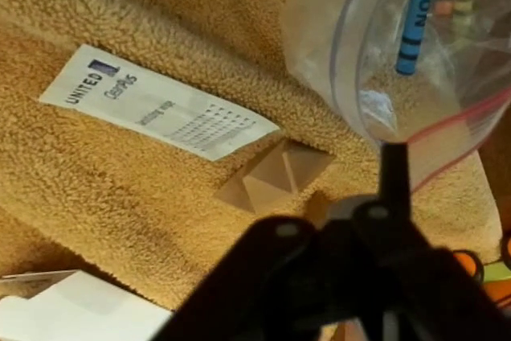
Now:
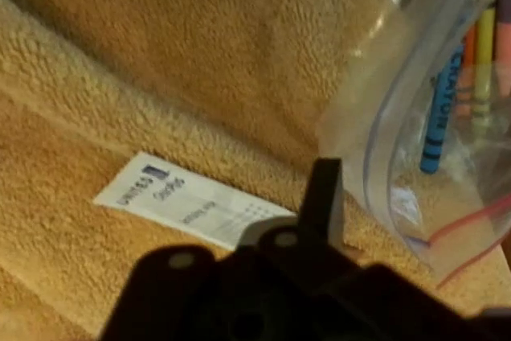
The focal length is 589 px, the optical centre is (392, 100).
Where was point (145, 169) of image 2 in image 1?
[91, 64]
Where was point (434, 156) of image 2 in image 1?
[411, 57]
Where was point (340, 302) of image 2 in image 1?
on the gripper
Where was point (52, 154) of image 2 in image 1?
out of view
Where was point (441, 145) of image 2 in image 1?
[419, 45]
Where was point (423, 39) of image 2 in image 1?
out of view
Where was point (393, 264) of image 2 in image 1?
[365, 170]
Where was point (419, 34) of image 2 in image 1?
out of view
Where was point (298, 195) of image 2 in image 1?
[263, 97]
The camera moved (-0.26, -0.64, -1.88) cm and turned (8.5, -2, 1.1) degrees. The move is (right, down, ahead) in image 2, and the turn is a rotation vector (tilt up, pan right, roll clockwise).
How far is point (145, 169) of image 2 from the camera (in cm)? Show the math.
In image 1: (91, 64)
Lens distortion: small
Corrected for the turn = (91, 64) rotated by (-8.5, 2, -1.1) degrees = (116, 157)
Parallax in x = 116 - 145 = -29 px
Pixels from centre = 116 - 392 = -276 px
Depth = (focal length · move right - pixels from centre · move ahead) / parallax = (589 · (-0.26) - (-276) · (-1.88)) / (-29) = (-153.14 - 518.88) / (-29) = -672.02 / (-29) = 23.2 cm
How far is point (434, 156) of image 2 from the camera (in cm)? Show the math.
In image 1: (411, 57)
Lens distortion: small
Corrected for the turn = (411, 57) rotated by (-8.5, 2, -1.1) degrees = (432, 144)
Parallax in y = 144 - 156 = -12 px
Pixels from centre = 144 - 100 = 44 px
Depth = (focal length · move down - pixels from centre · move ahead) / parallax = (589 · (-0.64) - 44 · (-1.88)) / (-12) = (-376.96 - (-82.72)) / (-12) = -294.24 / (-12) = 24.5 cm
